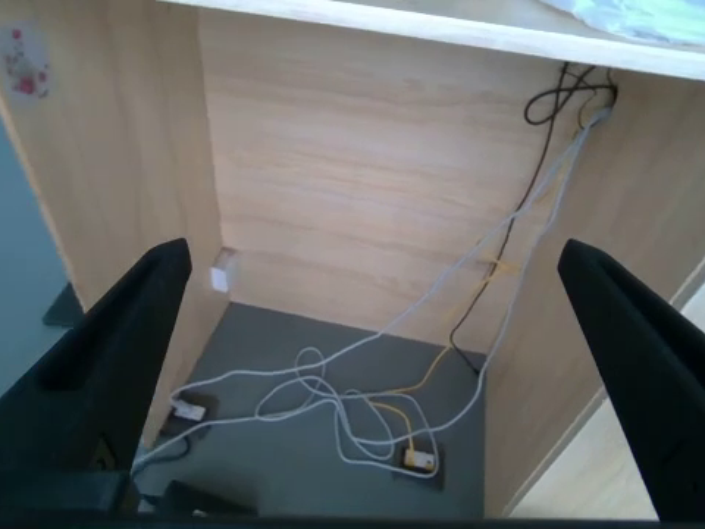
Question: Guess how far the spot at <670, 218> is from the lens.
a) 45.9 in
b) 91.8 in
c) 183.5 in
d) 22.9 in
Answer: d

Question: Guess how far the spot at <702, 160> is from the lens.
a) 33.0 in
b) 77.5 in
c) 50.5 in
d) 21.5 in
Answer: d

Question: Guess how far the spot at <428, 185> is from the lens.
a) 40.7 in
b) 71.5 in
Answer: a

